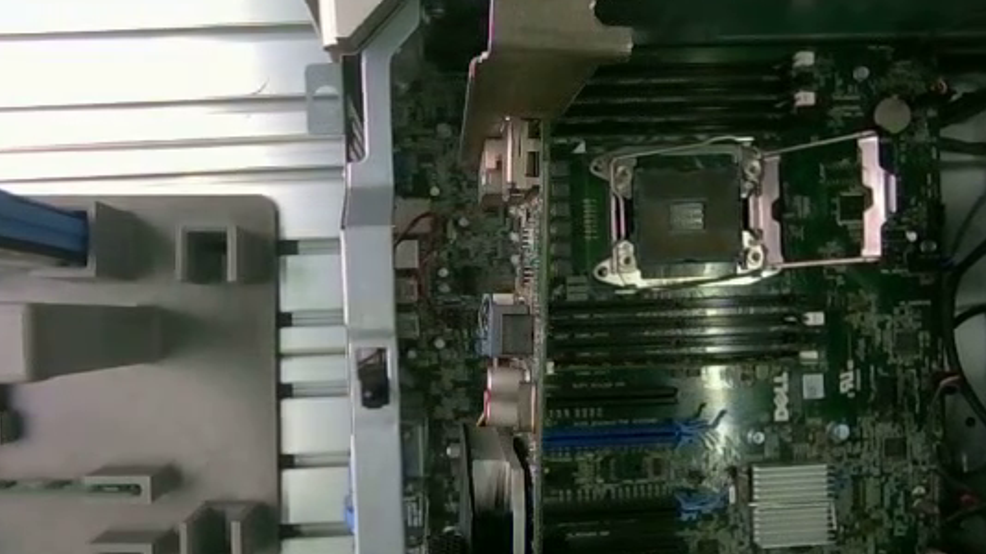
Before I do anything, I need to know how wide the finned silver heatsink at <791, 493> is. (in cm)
Looks like 4.4 centimetres.
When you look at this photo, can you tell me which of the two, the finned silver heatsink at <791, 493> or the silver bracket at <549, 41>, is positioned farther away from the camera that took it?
Looks like the finned silver heatsink.
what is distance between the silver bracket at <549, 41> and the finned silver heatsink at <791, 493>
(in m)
Approximately 0.349 metres.
